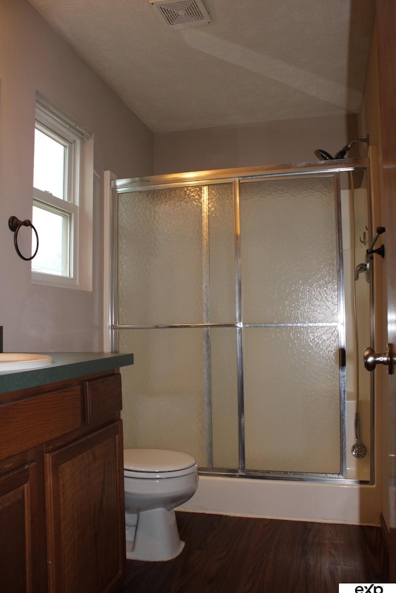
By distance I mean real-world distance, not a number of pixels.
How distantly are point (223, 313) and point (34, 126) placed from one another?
1358mm

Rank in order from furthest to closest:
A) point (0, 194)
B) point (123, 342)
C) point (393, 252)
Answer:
1. point (123, 342)
2. point (0, 194)
3. point (393, 252)

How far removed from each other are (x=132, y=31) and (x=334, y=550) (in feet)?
8.70

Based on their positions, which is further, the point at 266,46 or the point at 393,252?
the point at 266,46

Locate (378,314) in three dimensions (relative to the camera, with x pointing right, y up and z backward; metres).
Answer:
(0.91, -0.09, -2.57)

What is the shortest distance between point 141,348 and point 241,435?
76 centimetres

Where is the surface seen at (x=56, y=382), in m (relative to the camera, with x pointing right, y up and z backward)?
(-0.40, -0.24, -1.45)

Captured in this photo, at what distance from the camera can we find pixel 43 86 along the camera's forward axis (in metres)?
2.41

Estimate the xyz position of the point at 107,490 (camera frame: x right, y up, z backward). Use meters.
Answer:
(-0.31, -0.66, -1.75)

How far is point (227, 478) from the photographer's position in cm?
279

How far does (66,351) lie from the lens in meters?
2.58

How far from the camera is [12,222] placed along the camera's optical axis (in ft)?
6.99

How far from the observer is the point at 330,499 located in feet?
8.69

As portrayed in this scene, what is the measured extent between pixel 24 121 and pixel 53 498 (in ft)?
5.29

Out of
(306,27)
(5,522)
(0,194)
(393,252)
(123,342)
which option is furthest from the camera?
(123,342)

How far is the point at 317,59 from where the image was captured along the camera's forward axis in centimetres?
288

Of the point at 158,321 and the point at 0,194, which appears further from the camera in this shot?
the point at 158,321

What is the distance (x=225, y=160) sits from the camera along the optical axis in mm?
3876

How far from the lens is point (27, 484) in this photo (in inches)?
51.4

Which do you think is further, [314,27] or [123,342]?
[123,342]

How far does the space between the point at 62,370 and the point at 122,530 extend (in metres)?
0.77

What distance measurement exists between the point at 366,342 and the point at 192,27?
6.00 feet

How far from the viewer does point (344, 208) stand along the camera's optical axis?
9.31 feet
